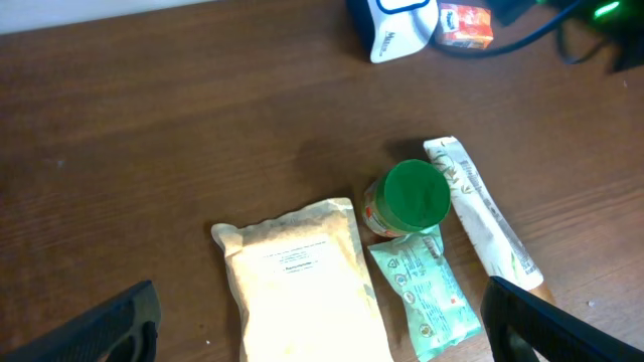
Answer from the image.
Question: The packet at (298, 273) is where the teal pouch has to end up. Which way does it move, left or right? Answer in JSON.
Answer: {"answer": "left"}

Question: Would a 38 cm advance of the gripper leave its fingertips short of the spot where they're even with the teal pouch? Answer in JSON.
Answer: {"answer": false}

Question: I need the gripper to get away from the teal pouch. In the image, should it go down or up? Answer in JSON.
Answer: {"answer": "up"}

